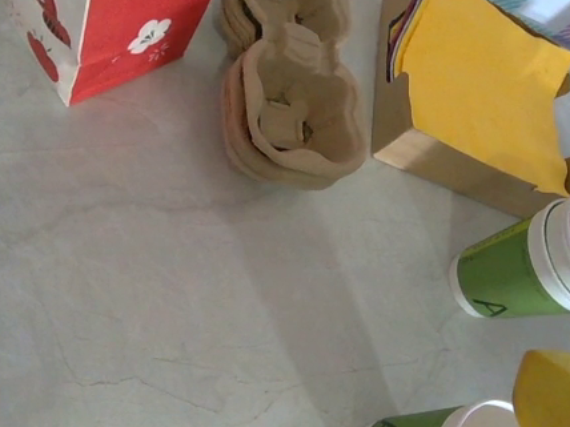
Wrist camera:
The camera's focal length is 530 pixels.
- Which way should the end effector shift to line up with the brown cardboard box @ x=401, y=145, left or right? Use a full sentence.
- To center on the brown cardboard box, the arm must translate right.
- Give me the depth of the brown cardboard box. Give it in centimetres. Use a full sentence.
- The camera's distance to the brown cardboard box comes out to 46.1 centimeters.
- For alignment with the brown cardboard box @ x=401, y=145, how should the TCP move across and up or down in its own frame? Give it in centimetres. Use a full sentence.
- The alignment correction needed for the brown cardboard box @ x=401, y=145 in the gripper's frame is 13.7 centimeters right and 10.0 centimeters down.
